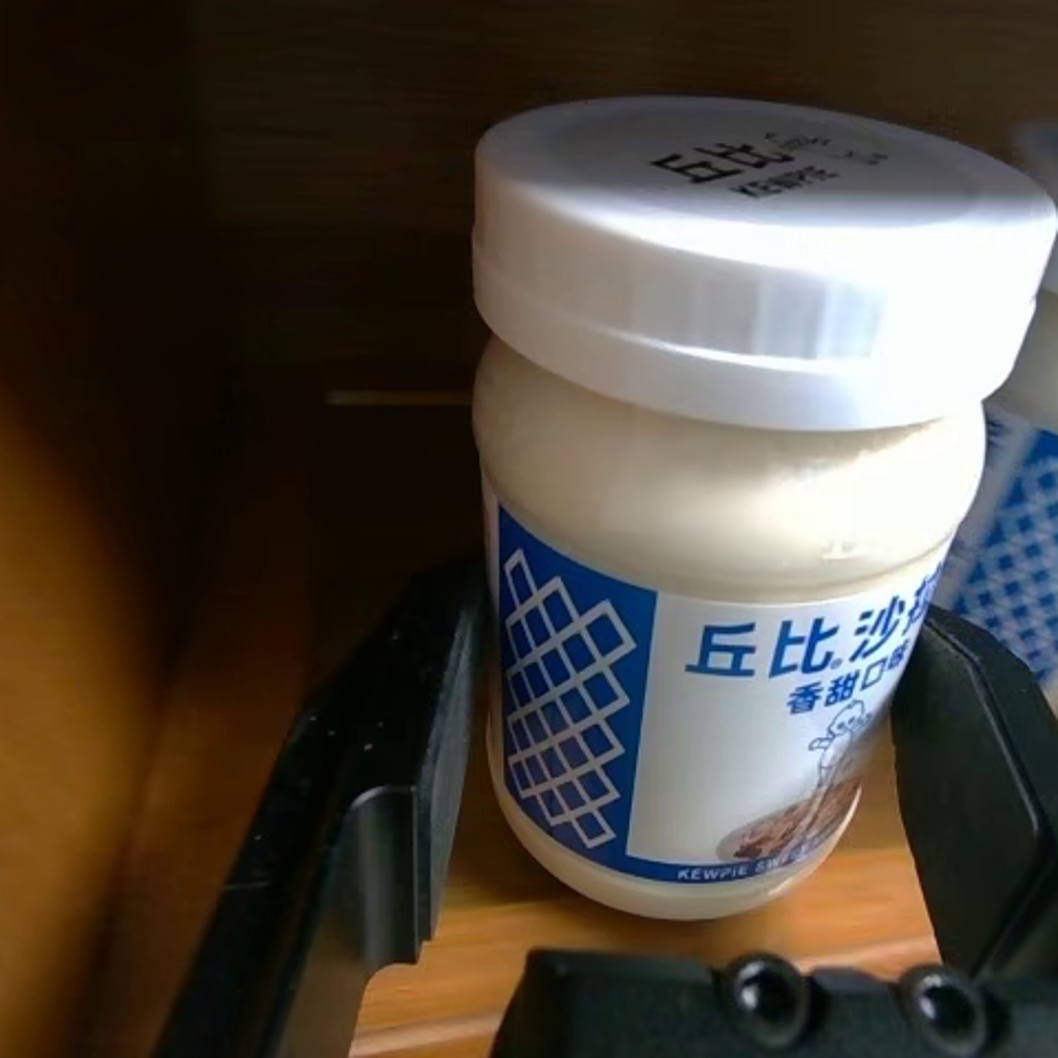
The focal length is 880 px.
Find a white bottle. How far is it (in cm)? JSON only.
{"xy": [756, 310], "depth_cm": 6.2}
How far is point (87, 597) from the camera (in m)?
0.111
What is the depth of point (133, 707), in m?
0.126
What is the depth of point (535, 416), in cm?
7.6
